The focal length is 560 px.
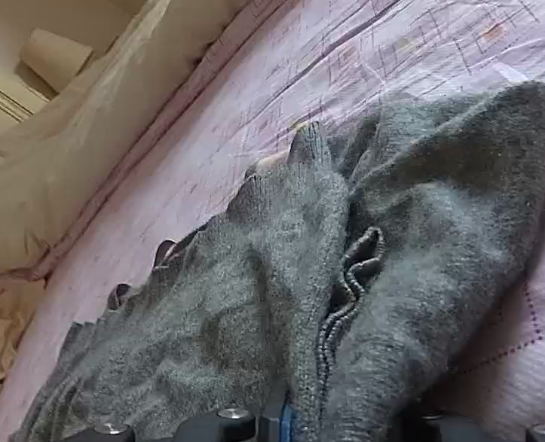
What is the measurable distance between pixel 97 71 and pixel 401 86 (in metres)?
1.185

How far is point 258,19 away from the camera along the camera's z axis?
0.633m

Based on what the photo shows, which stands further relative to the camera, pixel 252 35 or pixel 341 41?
pixel 252 35

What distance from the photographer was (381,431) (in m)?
0.098

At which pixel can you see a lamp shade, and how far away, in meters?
[54,58], 1.891 meters

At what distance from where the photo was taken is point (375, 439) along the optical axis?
0.097 m

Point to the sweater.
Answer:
[401, 218]

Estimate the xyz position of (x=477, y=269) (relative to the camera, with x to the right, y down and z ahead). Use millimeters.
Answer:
(44, 10, 114)

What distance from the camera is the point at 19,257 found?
0.936 meters

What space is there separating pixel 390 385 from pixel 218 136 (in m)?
0.374

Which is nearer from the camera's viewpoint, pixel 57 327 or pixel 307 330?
pixel 307 330

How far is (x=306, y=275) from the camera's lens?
0.503 ft

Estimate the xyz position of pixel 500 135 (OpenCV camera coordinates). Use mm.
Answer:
(57, -22, 132)

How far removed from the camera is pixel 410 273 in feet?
0.404

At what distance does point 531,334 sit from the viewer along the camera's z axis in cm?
11.9

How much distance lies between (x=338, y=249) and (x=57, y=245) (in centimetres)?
84.3

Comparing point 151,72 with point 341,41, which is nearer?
point 341,41

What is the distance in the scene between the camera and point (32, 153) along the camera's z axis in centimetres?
111.4

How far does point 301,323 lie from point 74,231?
2.629 ft
